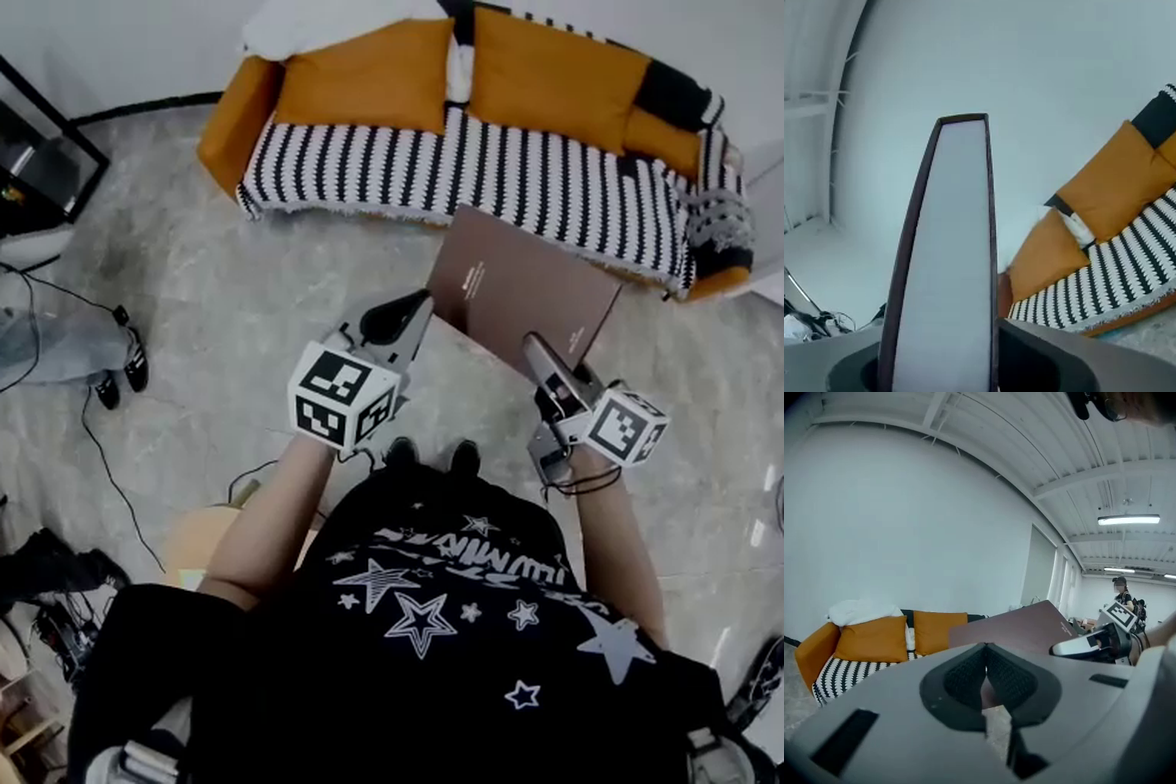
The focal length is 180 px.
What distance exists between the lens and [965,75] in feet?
3.602

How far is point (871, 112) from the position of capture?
4.747ft

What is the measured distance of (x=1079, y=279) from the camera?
0.741m

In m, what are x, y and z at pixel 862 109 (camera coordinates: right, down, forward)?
(-1.085, -0.874, 1.464)

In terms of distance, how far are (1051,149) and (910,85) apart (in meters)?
1.108

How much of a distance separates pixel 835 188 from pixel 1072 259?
279.2cm

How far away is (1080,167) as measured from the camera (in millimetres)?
1029

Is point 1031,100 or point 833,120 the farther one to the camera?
point 833,120

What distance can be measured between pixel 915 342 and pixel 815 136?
251.5cm

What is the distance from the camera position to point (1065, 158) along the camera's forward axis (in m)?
1.047

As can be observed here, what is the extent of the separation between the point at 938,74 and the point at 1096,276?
150.5 centimetres

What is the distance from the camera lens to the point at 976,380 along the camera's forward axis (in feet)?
0.167

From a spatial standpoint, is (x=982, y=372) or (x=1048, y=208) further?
(x=1048, y=208)

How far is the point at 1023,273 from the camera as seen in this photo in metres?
1.016

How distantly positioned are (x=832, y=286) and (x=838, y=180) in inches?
57.27

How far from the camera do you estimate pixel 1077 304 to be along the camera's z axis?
635mm

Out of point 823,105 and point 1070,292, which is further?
point 823,105

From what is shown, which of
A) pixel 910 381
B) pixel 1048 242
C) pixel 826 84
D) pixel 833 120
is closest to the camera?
pixel 910 381

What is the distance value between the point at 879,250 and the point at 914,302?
2585 mm

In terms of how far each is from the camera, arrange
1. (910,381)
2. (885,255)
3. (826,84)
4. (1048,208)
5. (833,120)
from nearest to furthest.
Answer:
(910,381), (1048,208), (826,84), (833,120), (885,255)

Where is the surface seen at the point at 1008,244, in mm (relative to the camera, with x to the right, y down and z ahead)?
(197, 324, 1174)

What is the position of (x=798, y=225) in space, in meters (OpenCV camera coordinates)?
(-2.800, 0.339, 1.972)

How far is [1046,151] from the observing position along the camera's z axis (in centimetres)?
107.7
